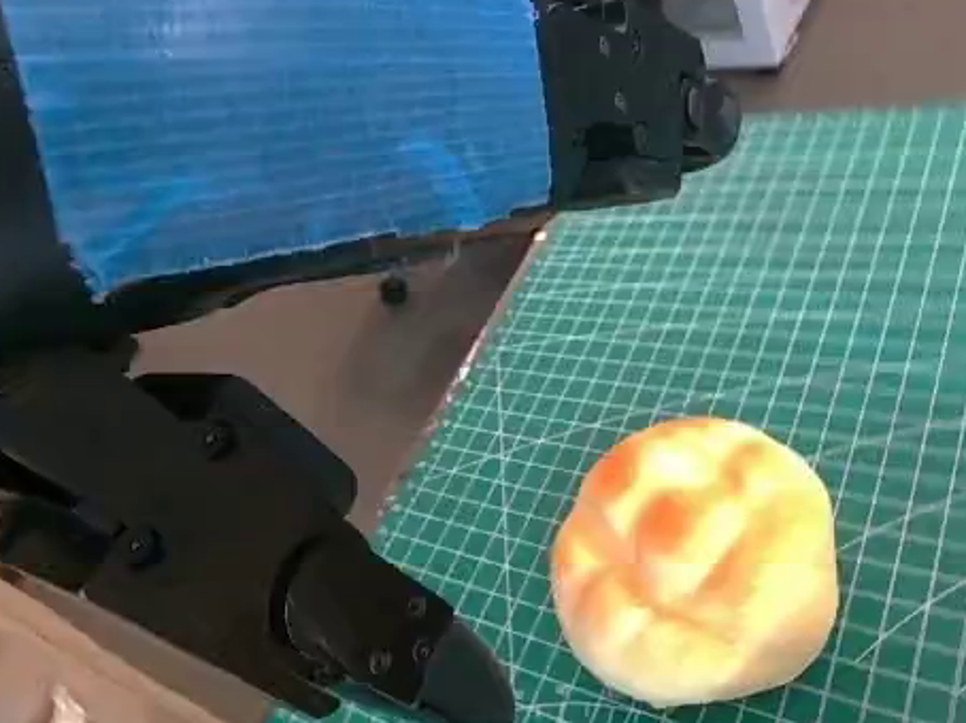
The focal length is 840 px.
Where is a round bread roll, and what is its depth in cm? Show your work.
Pixel: (696, 594)
Opposite edges: (676, 419), (709, 700)
Span in pixels = √((709 − 676)² + (700 − 419)²) = 283 px
Actual span ≈ 7.2 cm
Distance = focal length × actual span / span in pixels = 840 × 7.2 / 283 = 21.4 cm
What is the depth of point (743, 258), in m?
0.323
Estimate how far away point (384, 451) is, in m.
1.273
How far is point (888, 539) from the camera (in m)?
0.231
